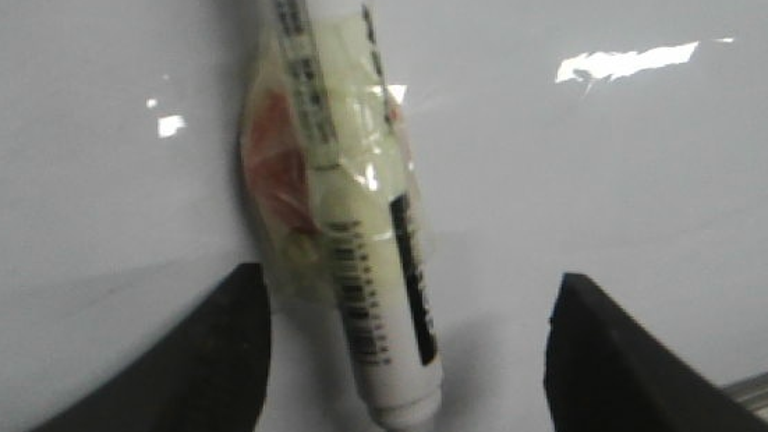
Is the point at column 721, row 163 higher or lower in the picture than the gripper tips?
higher
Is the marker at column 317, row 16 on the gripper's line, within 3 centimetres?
no
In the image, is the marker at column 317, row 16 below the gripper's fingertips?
no
